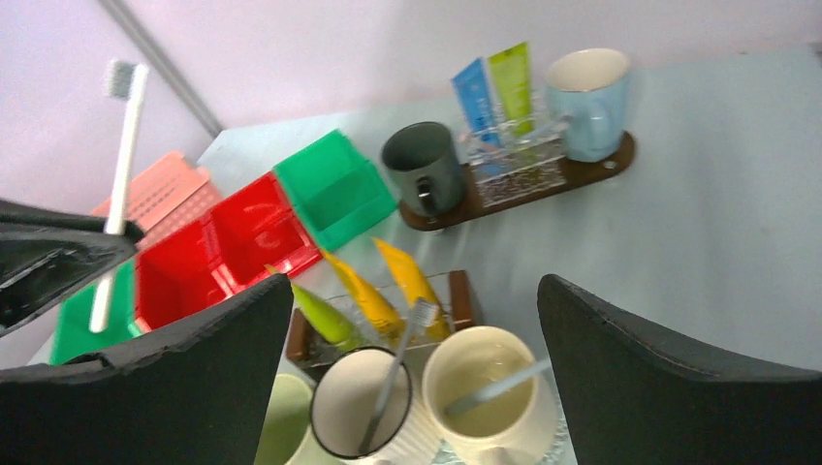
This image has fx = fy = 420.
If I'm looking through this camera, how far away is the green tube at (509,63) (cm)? 44.6 cm
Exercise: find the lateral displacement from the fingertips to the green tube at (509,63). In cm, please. right by 10.2 cm
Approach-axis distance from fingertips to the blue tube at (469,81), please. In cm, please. 33.1 cm
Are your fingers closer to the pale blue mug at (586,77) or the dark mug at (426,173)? the dark mug
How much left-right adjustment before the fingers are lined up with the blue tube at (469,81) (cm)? right by 6.0 cm
